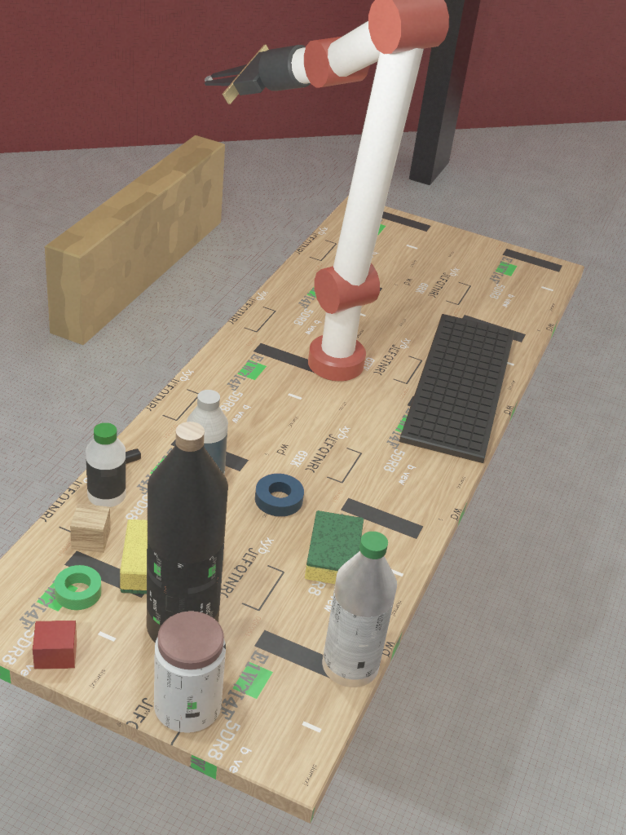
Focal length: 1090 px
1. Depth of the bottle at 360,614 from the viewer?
~121 cm.
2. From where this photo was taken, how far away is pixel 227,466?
~157 cm.
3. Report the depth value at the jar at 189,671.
~116 cm.
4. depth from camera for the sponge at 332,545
~143 cm.
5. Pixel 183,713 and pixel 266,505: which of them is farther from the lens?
Pixel 266,505.
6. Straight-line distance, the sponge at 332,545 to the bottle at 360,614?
~22 cm.
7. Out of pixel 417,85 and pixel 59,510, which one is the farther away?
Pixel 417,85.
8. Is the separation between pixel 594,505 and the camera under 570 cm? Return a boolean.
True
